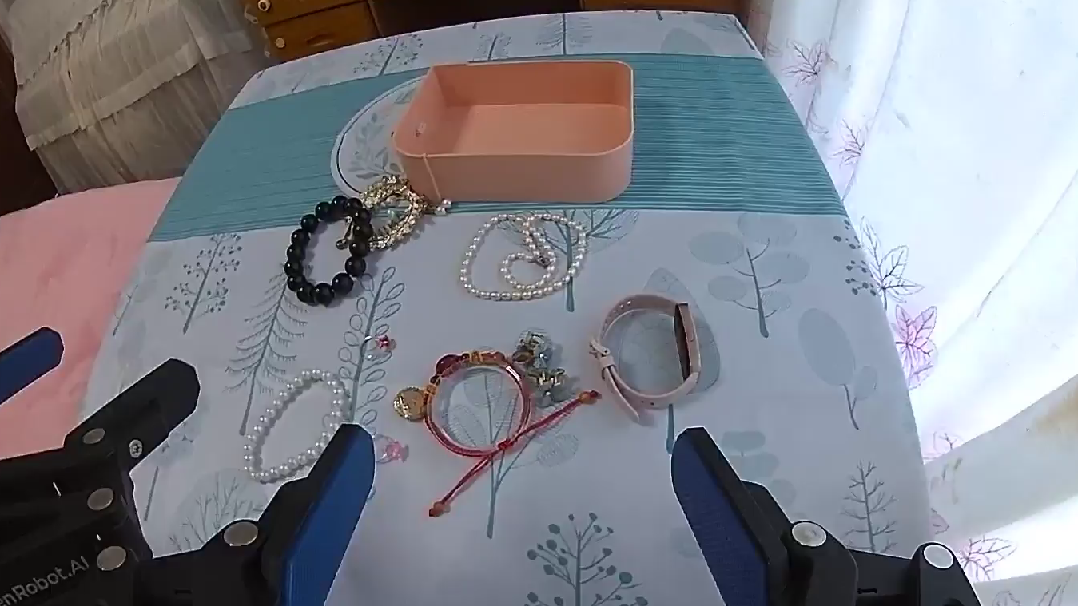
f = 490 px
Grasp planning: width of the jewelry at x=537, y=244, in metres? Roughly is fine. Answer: Close to 0.08 metres.
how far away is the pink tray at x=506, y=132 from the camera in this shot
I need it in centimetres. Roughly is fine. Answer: 40 centimetres, roughly.
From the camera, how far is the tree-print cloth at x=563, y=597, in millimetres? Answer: Maybe 215 millimetres.
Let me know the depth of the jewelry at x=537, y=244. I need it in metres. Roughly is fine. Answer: 0.33 metres.
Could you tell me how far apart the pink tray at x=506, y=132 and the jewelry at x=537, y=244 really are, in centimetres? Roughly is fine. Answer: That's roughly 13 centimetres.
